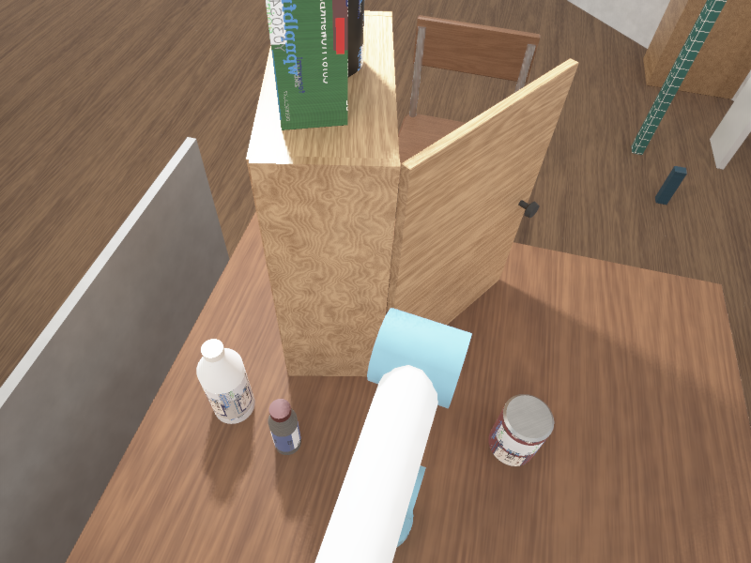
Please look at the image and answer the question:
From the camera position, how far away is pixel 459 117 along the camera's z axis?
9.546 feet

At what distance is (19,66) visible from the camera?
3042mm

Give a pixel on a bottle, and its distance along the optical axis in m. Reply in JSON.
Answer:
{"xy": [225, 382], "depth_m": 0.758}

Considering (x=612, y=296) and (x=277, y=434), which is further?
(x=612, y=296)

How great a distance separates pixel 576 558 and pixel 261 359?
0.578 meters

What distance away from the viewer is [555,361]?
3.129 feet

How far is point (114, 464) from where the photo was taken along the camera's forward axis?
108.5 centimetres

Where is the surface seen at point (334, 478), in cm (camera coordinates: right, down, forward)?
(-6.2, 30.1, 81.4)

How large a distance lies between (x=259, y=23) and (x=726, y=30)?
8.905 ft

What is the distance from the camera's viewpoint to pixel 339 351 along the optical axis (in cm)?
85.2

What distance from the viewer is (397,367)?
0.400 metres

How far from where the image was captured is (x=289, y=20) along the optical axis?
48.9cm

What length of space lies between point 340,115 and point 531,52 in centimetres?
149.0

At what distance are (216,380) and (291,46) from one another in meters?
0.463

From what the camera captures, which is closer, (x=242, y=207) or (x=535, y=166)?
(x=535, y=166)

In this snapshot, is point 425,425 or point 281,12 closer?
point 425,425

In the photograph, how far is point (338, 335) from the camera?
81.4 centimetres

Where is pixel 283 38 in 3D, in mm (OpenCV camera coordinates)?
(-87, -229, 501)
